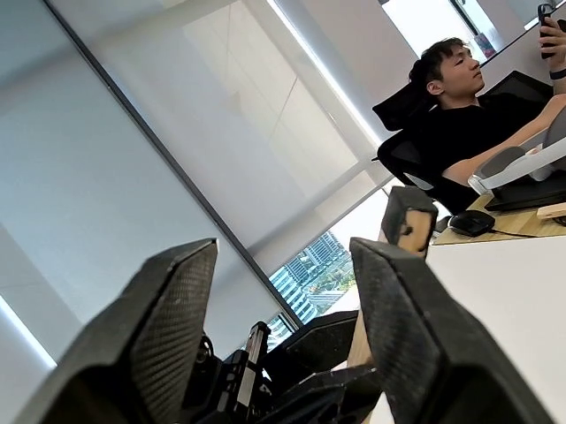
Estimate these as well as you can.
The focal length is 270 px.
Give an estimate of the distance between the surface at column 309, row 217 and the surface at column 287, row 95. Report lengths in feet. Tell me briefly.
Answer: About 2.5 feet.
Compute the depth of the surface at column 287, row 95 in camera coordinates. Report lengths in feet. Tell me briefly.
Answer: Close to 5.4 feet.
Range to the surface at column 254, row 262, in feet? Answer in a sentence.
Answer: I'd estimate 4.9 feet.
